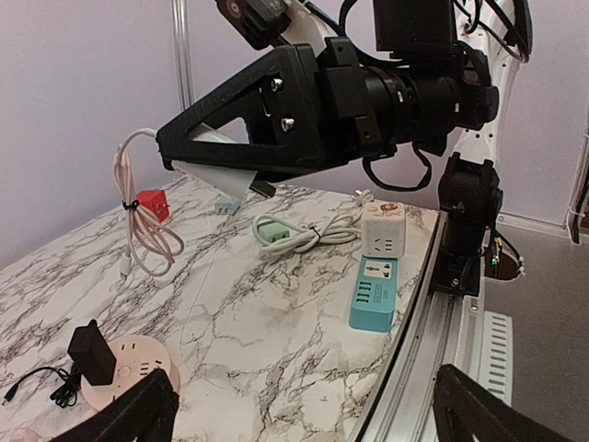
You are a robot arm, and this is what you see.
Someone meant to say 'the right one' of the black adapter and the teal power strip, as the camera sees them, but said 'the left one' by mistake. Which did they intend, the black adapter or the teal power strip?
Answer: the teal power strip
A person stands opposite the camera, facing it. Is 'reach right from the black adapter' the right advice for getting the white cube socket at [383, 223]?
Answer: no
A hand reaching in from which edge of the photo is less likely to knock the white cube socket, left or right?
Answer: left
Which sideways error, right or left from the camera's view, does the gripper have when the teal power strip is the reference?
Answer: left
Which statement about distance from the camera is true: the white cube socket is nearer or the black adapter is nearer?
Answer: the black adapter is nearer
